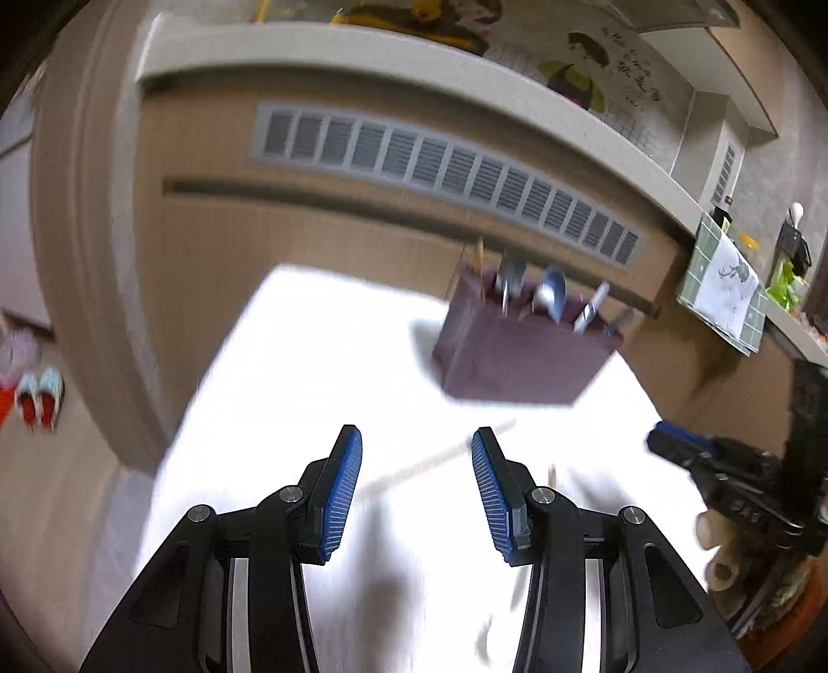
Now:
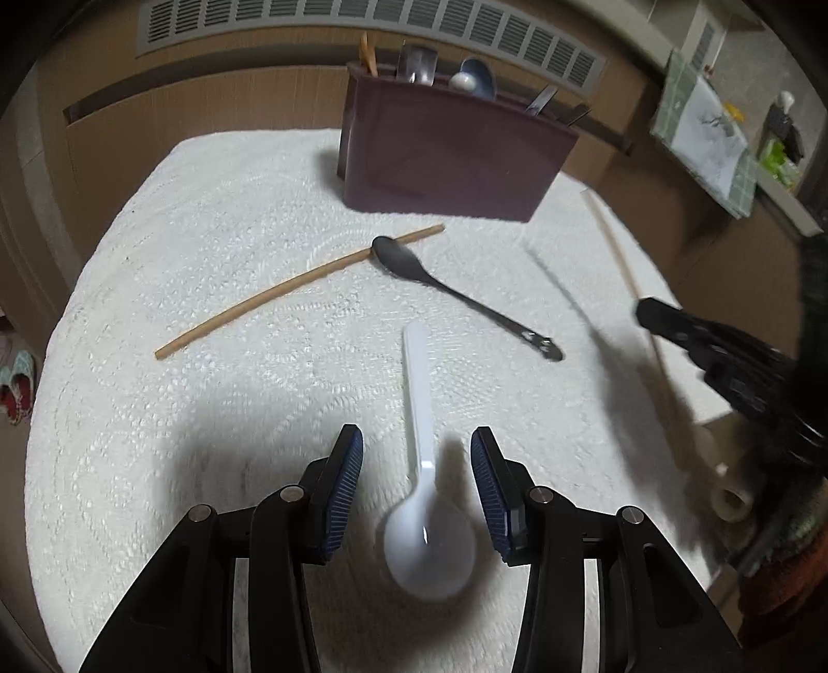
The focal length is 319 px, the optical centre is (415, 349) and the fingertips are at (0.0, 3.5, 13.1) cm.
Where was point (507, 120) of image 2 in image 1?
[572, 337]
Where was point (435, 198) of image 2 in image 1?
[510, 391]
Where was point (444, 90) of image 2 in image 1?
[532, 314]
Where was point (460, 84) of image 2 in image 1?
[541, 298]
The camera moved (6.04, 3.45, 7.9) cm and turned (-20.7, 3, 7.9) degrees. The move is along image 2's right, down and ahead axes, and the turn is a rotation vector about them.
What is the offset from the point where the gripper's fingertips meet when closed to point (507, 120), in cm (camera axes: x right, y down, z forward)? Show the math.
Match in image 1: (572, 337)
Lens distortion: too large to triangulate
Depth ≈ 17.5 cm
Right of the camera ≈ 6.5 cm
Down from the camera ≈ -16.1 cm
From the fingertips = (right, down, depth) − fingertips = (6.5, -16.1, 17.5) − (0.0, 3.5, 13.1) = (6.5, -19.6, 4.4) cm
Is that point where the fingertips would close? no
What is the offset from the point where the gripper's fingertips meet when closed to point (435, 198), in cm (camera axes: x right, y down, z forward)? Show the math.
Match in image 1: (510, 391)
Lens distortion: too large to triangulate
Depth ≈ 22.7 cm
Right of the camera ≈ 1.6 cm
Down from the camera ≈ -11.8 cm
From the fingertips = (right, down, depth) − fingertips = (1.6, -11.8, 22.7) − (0.0, 3.5, 13.1) = (1.6, -15.3, 9.6) cm
Is that point where the fingertips would close? no
